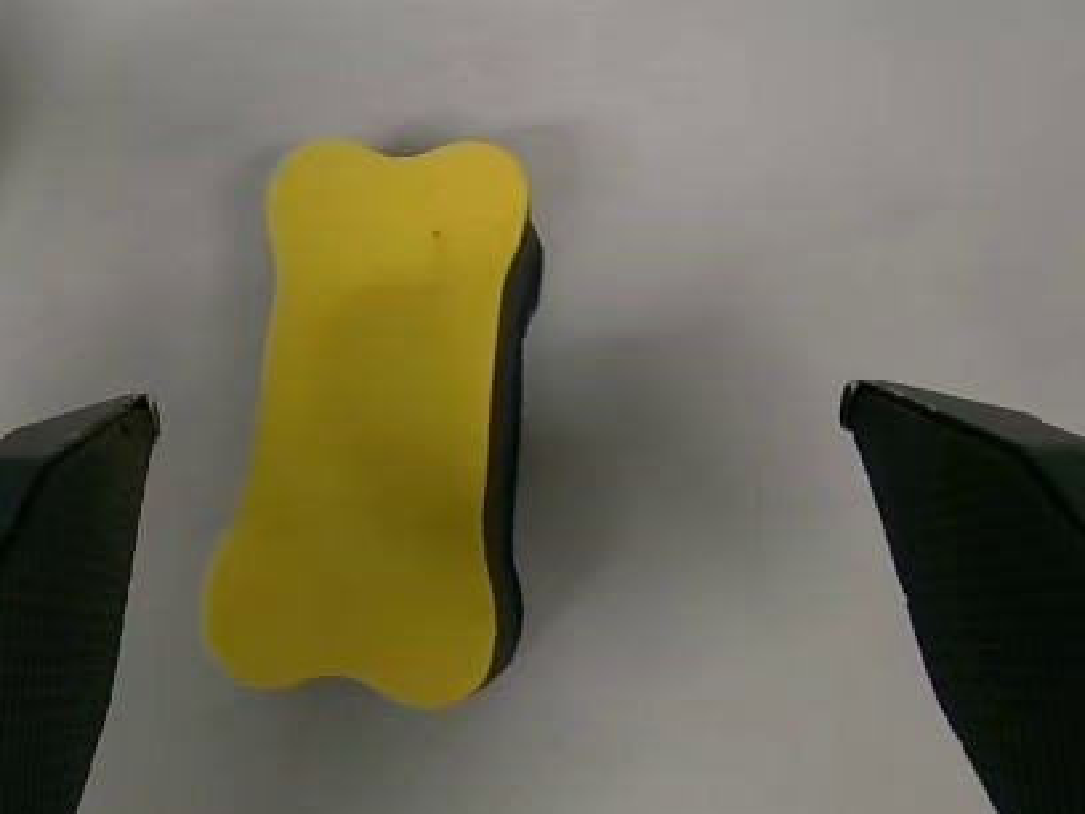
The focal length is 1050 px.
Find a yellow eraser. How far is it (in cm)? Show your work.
Location: (360, 565)
Edge pixels: (358, 678), (389, 158)
Size in pixels = sqrt((389 - 358)**2 + (678 - 158)**2) = 521 px
Real size ~ 6.8 cm
Distance from the camera = focal length * real size / size in pixels = 1050 * 6.8 / 521 = 13.7 cm
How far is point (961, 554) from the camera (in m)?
0.08
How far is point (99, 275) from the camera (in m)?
0.16
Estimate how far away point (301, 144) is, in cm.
14.6
